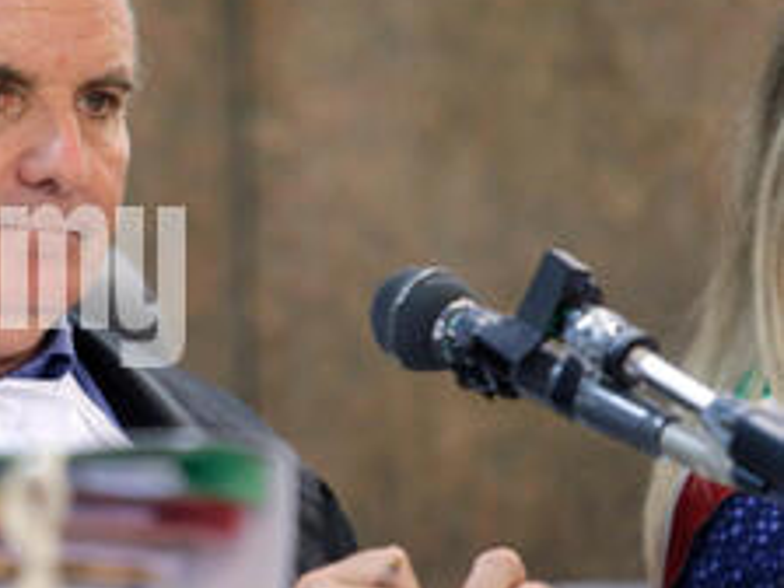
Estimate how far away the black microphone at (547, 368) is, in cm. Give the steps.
Edges: (380, 284), (776, 428)
Physical size across the view: about 17.0 cm
Size in the image = sqrt((776 - 380)^2 + (428 - 284)^2) = 421 px
Focal length: about 8570 px
Distance = focal length * physical size / size in the image = 8570 * 17.0 / 421 = 346.1 cm
